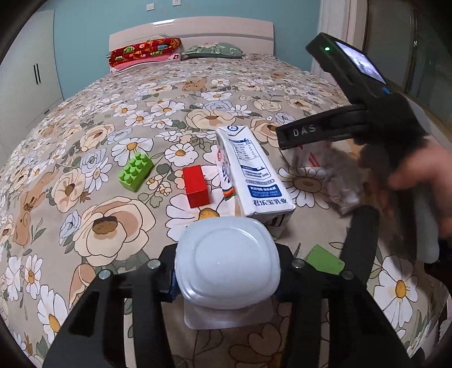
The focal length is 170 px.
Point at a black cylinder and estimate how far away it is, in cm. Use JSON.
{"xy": [360, 243], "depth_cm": 10.8}
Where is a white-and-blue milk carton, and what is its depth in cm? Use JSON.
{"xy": [250, 175], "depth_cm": 12.8}
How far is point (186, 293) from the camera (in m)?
0.065
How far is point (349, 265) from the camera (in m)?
0.099
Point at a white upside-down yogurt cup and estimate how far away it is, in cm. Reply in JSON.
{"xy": [227, 269], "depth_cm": 6.9}
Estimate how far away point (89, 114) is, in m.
0.372
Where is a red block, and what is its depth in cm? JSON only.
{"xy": [196, 187], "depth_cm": 15.7}
